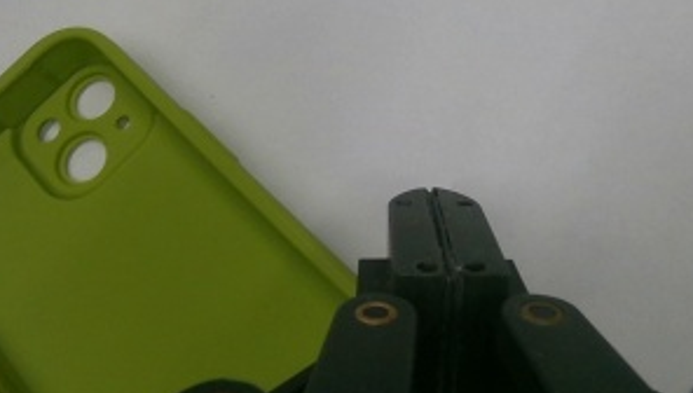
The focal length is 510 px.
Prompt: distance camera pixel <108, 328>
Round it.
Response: 12 centimeters

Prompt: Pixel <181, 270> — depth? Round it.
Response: 12 centimeters

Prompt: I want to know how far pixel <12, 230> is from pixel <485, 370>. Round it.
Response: 13 centimeters

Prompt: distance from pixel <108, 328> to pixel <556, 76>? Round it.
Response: 12 centimeters

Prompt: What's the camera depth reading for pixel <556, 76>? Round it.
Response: 12 centimeters

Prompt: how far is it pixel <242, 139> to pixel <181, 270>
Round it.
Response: 4 centimeters

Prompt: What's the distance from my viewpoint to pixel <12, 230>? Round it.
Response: 14 centimeters

